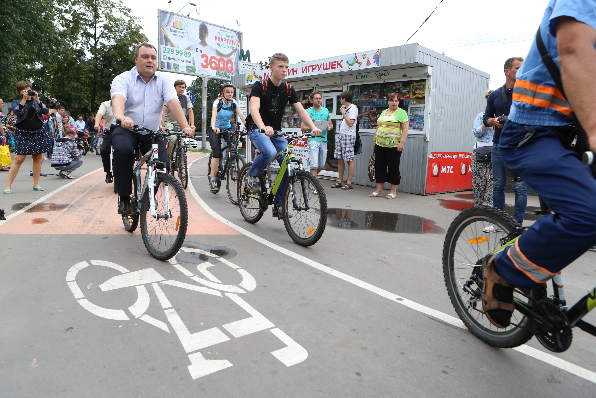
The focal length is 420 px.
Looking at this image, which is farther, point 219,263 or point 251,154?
point 251,154

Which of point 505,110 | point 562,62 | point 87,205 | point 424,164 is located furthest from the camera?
point 424,164

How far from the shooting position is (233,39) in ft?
87.7

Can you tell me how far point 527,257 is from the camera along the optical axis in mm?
1903

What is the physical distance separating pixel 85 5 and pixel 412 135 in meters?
37.7

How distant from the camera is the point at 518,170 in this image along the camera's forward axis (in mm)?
2020

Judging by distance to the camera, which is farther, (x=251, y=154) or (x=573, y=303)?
(x=251, y=154)

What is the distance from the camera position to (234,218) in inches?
234

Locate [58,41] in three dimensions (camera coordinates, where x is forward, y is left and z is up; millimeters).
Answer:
(27438, 15774, 10364)

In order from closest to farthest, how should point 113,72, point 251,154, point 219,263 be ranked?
point 219,263
point 251,154
point 113,72

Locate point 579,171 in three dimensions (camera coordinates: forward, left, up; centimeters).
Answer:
(174, -117, 12)

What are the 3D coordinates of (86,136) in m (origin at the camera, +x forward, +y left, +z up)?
(19.64, 9.97, 2.93)

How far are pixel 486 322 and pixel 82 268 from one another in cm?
320

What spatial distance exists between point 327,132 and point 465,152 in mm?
3396

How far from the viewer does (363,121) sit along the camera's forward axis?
1043 centimetres

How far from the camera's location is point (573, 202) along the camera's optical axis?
171 cm

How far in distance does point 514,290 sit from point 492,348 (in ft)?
1.77

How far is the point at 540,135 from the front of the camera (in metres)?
1.91

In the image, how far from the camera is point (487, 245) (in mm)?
2375

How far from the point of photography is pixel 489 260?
85.3 inches

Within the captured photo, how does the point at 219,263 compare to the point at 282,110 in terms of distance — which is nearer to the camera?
the point at 219,263

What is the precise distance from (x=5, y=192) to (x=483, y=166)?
811 centimetres

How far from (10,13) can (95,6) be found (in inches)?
674
